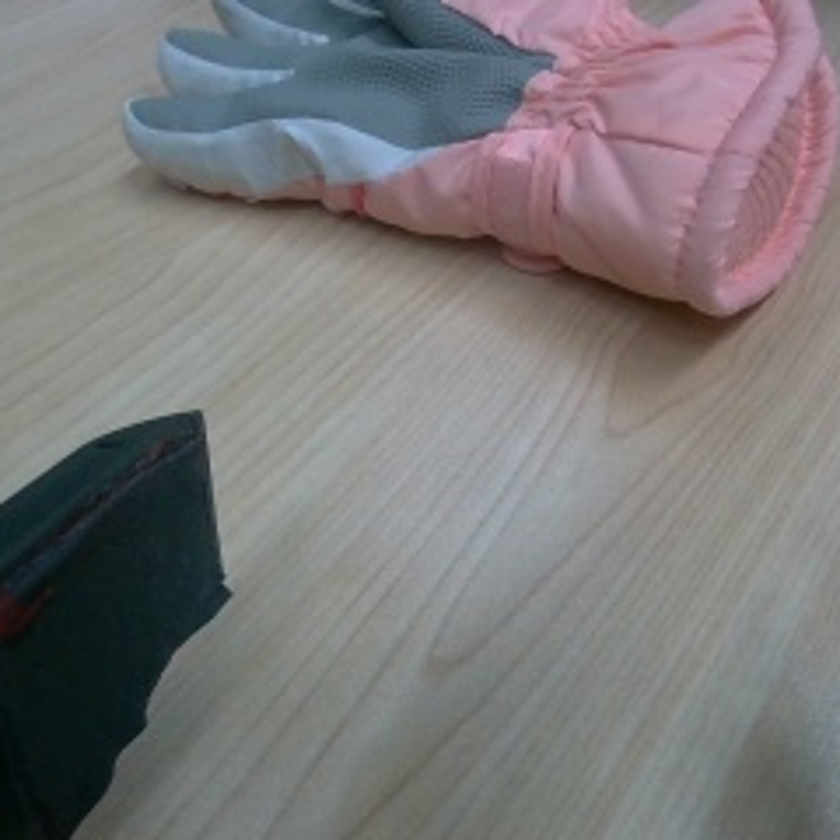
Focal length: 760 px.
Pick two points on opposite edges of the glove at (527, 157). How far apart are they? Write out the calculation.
Real size ≈ 18.8 cm
Endpoints: (138, 157), (834, 157)
Size in the image = 834 − 138 = 696 px
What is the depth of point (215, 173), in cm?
21.0
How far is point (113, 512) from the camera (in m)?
0.071
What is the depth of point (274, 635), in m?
0.128
